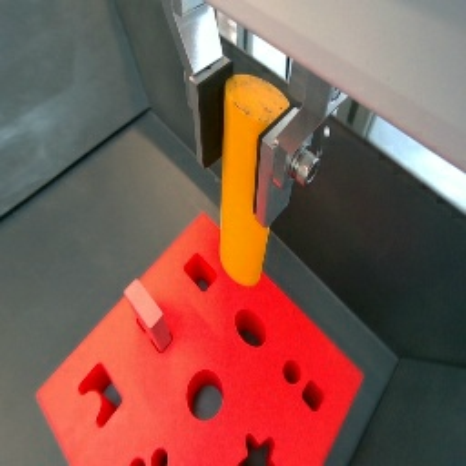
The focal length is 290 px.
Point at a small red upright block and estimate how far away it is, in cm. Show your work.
Location: (151, 315)
Endpoints: (138, 321), (160, 307)
Apparent size = sqrt((160 - 138)**2 + (321 - 307)**2) = 26 px
True size ~ 2.3 cm
Distance = focal length * true size / apparent size = 290 * 2.3 / 26 = 25.7 cm
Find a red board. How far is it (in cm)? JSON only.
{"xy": [173, 392], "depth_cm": 27.6}
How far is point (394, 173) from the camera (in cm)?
27.5
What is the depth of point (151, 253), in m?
0.399
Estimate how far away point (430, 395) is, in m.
0.288
